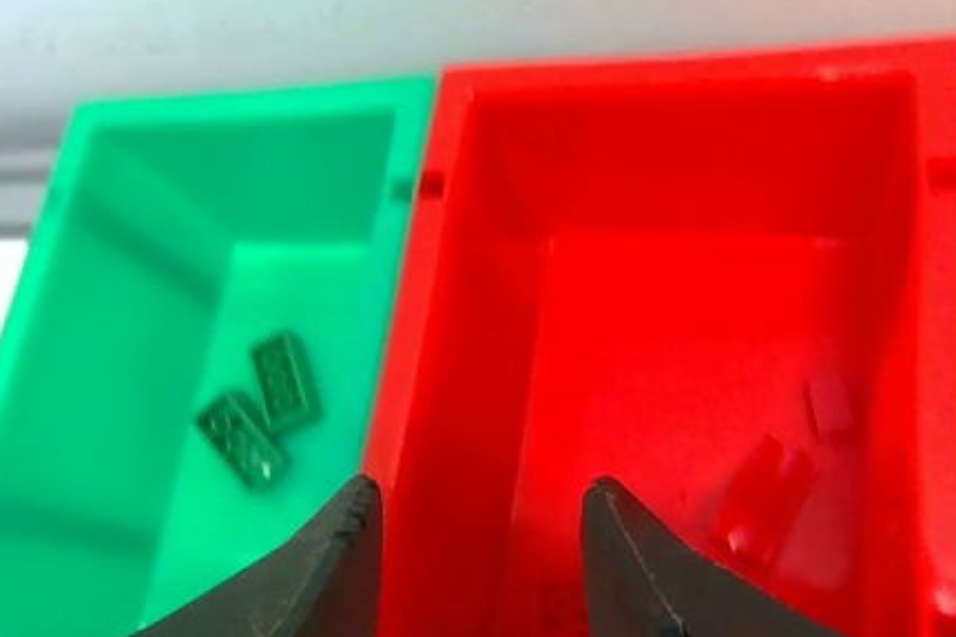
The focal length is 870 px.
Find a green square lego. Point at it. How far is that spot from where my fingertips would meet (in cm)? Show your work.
Where the fingertips would meet: at (481, 499), depth ≈ 14.9 cm
Green square lego: at (277, 357), depth ≈ 28.8 cm
Ahead = object depth - fingertip depth = 28.8 - 14.9 = 13.9 cm
Right of the fingertips ≈ -6.9 cm
Down from the fingertips ≈ -2.5 cm
Straight-line distance = sqrt(ahead^2 + right^2 + down^2) = sqrt(13.9^2 + (-6.9)^2 + (-2.5)^2) = 15.7 cm
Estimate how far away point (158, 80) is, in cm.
38.1
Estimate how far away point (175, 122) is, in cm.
24.8
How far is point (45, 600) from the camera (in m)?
0.245
